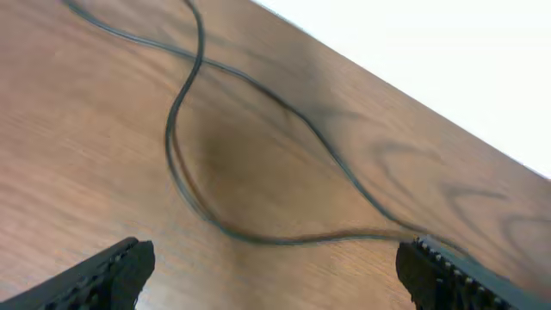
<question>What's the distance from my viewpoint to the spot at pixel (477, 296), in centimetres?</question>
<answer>6.0</answer>
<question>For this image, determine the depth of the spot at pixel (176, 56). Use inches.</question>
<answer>11.4</answer>
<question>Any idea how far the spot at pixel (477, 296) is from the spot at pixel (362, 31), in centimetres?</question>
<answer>31.4</answer>
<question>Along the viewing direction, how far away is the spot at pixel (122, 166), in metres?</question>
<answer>0.247</answer>
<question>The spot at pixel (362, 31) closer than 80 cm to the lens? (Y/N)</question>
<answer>Y.</answer>
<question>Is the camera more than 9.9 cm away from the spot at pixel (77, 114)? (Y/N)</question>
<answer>Y.</answer>
